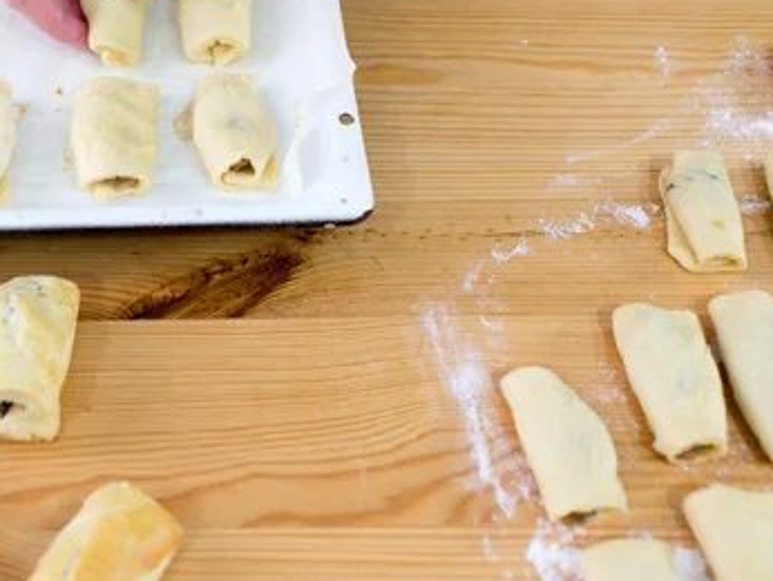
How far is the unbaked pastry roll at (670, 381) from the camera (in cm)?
65.9
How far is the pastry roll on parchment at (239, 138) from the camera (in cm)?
71.1
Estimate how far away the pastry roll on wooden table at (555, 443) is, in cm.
64.4
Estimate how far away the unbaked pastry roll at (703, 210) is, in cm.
71.2
